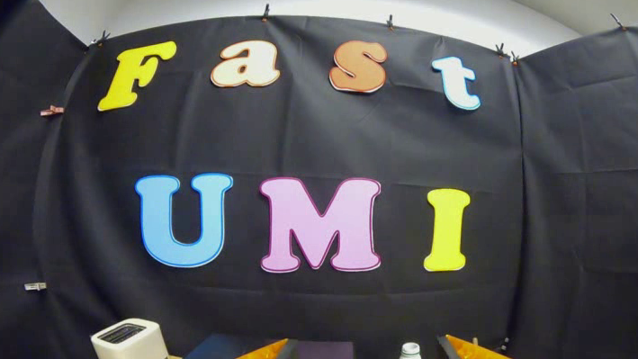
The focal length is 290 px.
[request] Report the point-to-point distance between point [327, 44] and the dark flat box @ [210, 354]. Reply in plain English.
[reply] That's roughly 49.2 inches.
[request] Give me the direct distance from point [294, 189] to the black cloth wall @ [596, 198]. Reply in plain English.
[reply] About 41.6 inches, straight-line.
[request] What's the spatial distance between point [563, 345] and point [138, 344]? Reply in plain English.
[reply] About 54.2 inches.
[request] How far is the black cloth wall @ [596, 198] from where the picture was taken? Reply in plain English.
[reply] I'd say 27.2 inches.
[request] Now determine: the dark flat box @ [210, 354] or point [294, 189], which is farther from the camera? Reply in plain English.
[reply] Point [294, 189] is the farther one.
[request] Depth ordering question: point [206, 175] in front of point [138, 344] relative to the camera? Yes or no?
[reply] No.
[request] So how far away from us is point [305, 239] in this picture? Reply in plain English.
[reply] 35.1 inches or so.
